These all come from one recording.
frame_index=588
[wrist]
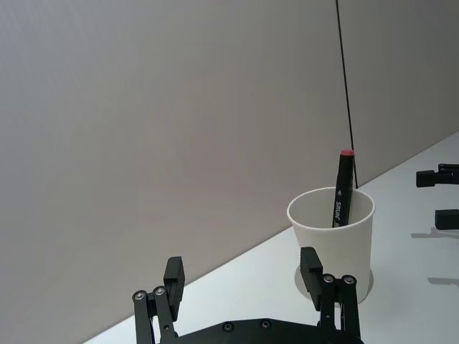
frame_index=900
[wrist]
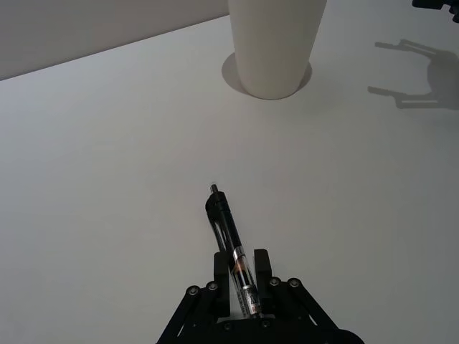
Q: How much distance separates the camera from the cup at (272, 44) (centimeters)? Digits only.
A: 21.5
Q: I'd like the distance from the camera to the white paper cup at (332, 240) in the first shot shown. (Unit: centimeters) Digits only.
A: 26.9
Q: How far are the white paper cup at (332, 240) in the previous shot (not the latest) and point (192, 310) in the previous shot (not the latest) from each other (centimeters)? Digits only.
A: 20.9
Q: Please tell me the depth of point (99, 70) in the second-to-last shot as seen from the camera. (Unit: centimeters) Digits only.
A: 30.4
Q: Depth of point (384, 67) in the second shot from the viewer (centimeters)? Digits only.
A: 29.6
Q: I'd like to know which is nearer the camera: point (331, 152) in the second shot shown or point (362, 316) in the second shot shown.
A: point (362, 316) in the second shot shown
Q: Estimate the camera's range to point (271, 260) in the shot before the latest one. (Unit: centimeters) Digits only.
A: 41.6
